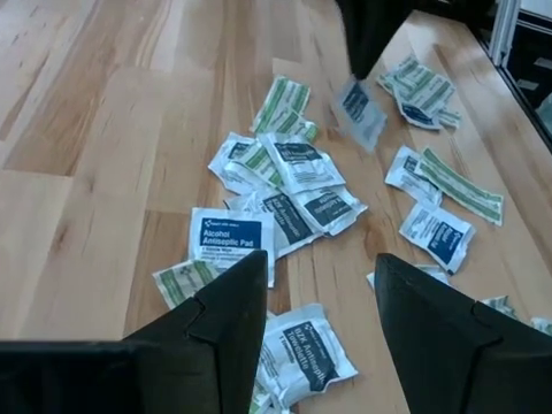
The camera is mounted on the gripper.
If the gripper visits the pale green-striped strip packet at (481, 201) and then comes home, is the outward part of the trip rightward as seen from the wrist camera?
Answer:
Yes
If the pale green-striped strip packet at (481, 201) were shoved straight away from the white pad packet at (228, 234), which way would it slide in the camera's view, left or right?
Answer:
Right
